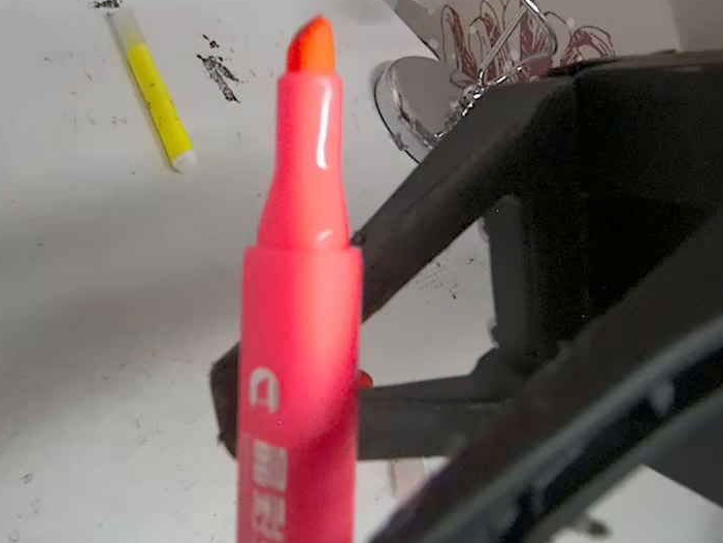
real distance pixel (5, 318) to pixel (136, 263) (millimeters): 75
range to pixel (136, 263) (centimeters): 35
